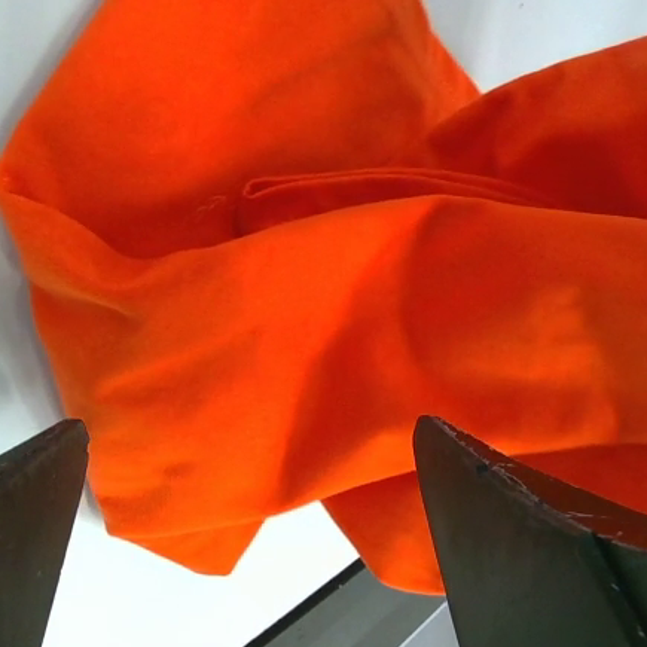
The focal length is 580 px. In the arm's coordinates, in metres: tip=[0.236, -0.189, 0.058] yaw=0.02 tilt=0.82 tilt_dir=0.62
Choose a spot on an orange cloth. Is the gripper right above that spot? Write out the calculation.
Orange cloth: pixel (368, 281)
Going straight down, the gripper lands at: (203, 402)
Gap right in the picture ≈ 0.048 m
Gap up in the picture ≈ 0.029 m
Picture right, in the arm's axes = (cos(yaw), sin(yaw)) = (cos(0.02), sin(0.02)) = (1.000, 0.020)
Picture up, in the arm's axes = (-sin(yaw), cos(yaw)) = (-0.020, 1.000)
Move = gap right × picture right + gap up × picture up = 0.048 × (1.000, 0.020) + 0.029 × (-0.020, 1.000) = (0.047, 0.030) m
Target = tip + move = (0.236, -0.189) + (0.047, 0.030) = (0.283, -0.159) m
Distance to move = √(0.047² + 0.030²) = 0.056 m
Lined up (within 0.02 m)? 0.056 ≥ 0.02, so no
